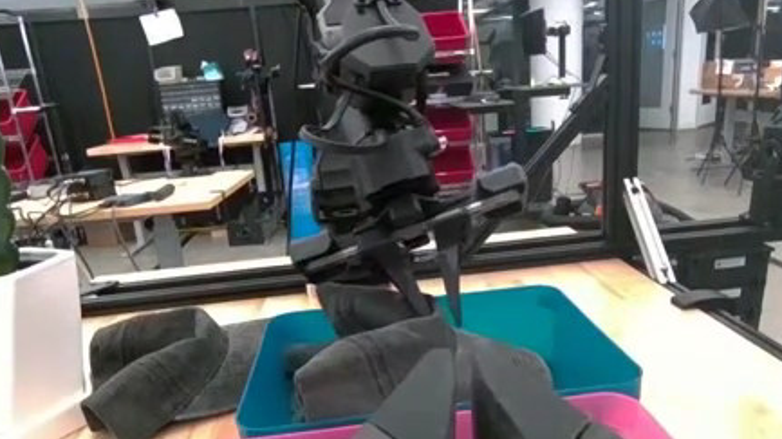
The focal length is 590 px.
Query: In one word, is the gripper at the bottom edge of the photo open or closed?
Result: Closed
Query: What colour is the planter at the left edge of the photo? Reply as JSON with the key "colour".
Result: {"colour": "white"}
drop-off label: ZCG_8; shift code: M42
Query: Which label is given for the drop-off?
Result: The drop-off label is ZCG_8.
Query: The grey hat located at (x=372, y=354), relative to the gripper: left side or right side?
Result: Left
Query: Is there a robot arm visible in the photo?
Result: Yes, there is.
